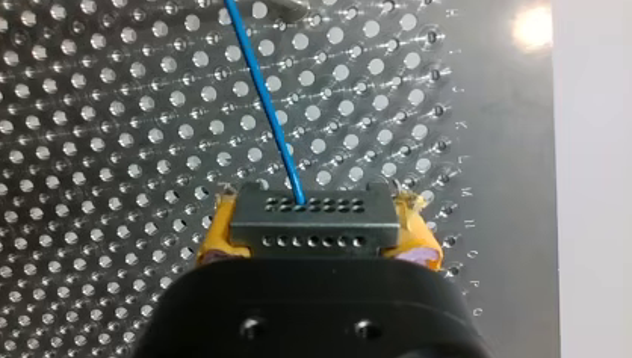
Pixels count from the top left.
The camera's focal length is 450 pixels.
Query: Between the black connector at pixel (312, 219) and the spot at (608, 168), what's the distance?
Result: That's roughly 22.1 centimeters.
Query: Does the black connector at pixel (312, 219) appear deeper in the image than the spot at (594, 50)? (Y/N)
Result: N
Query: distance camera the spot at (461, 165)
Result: About 26.7 centimeters from the camera.
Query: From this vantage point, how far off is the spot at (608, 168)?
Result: 26.2 centimeters, roughly.
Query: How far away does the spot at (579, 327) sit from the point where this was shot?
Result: About 29.0 centimeters from the camera.
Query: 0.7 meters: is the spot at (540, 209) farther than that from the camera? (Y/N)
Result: N
